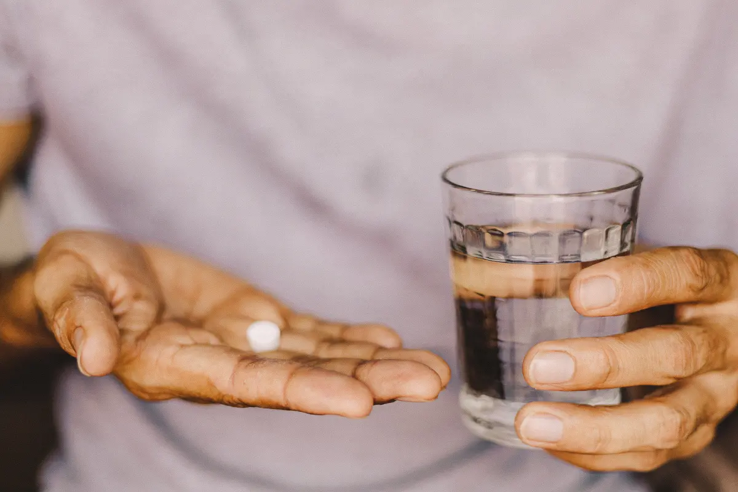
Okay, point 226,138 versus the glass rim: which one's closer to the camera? The glass rim
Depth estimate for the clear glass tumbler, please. 13.4 inches
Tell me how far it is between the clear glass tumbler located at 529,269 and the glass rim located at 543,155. 2.2 inches
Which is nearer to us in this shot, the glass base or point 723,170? The glass base
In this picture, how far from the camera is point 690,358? 13.5 inches
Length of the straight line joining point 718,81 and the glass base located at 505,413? 7.3 inches
